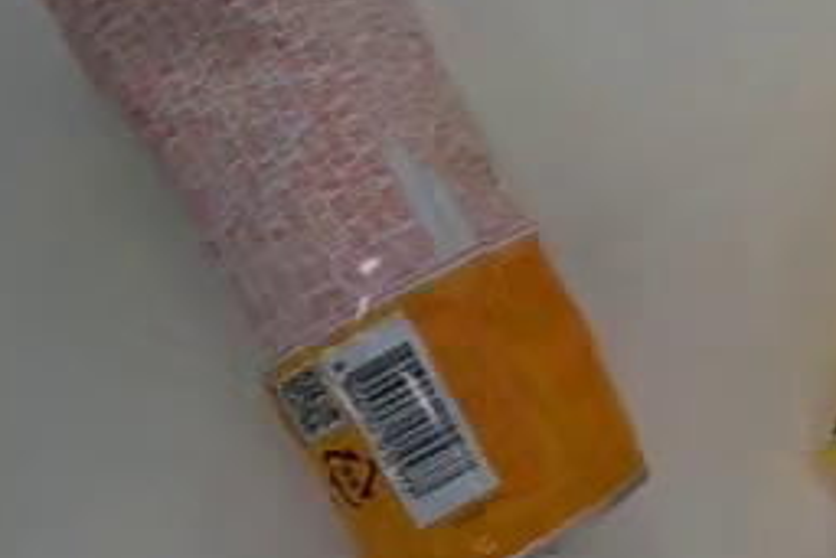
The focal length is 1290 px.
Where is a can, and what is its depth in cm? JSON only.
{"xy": [429, 360], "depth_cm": 19.5}
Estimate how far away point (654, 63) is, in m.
0.26
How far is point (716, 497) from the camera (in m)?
0.26
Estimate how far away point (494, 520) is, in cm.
19.7
